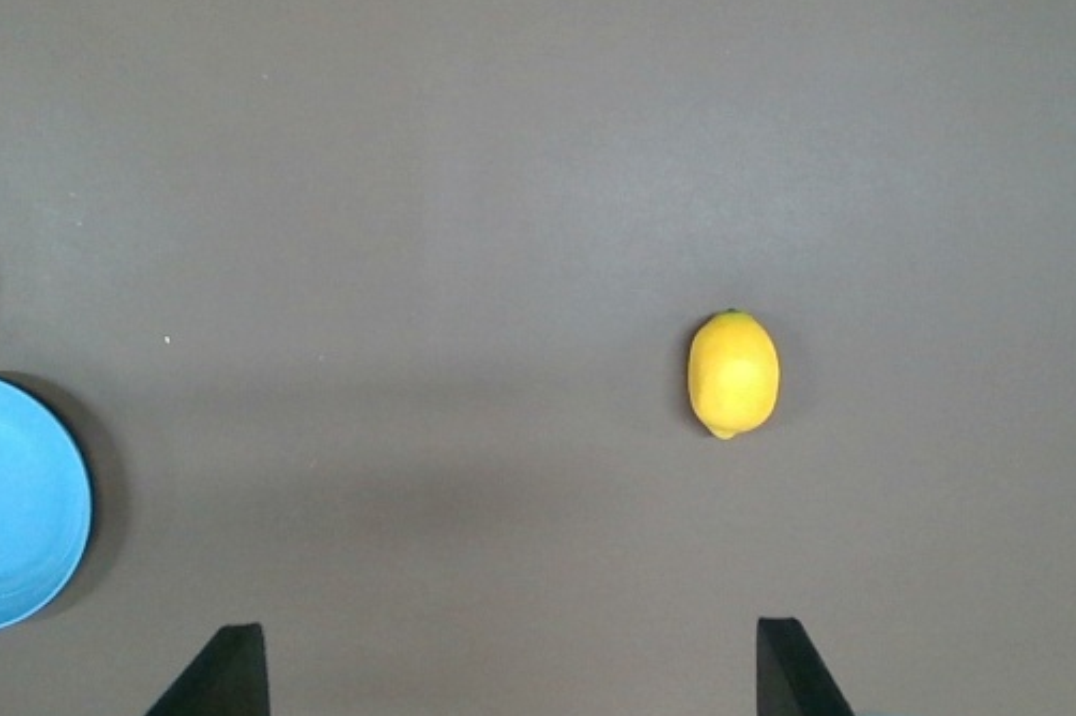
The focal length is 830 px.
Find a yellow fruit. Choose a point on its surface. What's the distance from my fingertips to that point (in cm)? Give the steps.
Where the fingertips would meet: pixel (512, 635), depth: about 16.4 cm
Yellow fruit: pixel (736, 367), depth: about 57.4 cm
Ahead = object depth - fingertip depth = 57.4 - 16.4 = 41.0 cm
Right of the fingertips: about 12.8 cm
Down from the fingertips: about -3.6 cm
Distance = sqrt(ahead^2 + right^2 + down^2) = sqrt(41.0^2 + 12.8^2 + (-3.6)^2) = 43.1 cm
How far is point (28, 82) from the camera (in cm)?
60.9
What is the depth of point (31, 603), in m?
0.611
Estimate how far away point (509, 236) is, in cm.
61.6
